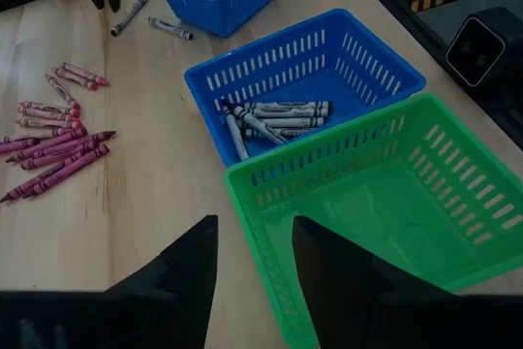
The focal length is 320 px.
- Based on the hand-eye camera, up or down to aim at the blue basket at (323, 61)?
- Needs to go up.
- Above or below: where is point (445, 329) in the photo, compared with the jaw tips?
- Point (445, 329) appears below the jaw tips in the photo.
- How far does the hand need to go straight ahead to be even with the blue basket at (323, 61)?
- 22.7 centimetres more.
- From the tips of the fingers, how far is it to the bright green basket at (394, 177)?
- It measures 17.8 centimetres.
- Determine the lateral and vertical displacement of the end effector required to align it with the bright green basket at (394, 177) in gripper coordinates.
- The sideways and vertical offset from the gripper's axis to the bright green basket at (394, 177) is 11.7 centimetres to the right and 2.7 centimetres down.
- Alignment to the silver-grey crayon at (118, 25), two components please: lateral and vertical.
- Shift it 16.3 centimetres to the left and 10.5 centimetres up.
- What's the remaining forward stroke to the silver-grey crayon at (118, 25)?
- Approximately 37.2 centimetres.
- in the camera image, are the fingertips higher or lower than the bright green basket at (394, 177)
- In the camera image, the fingertips appear lower than the bright green basket at (394, 177).
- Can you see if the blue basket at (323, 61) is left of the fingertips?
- No.
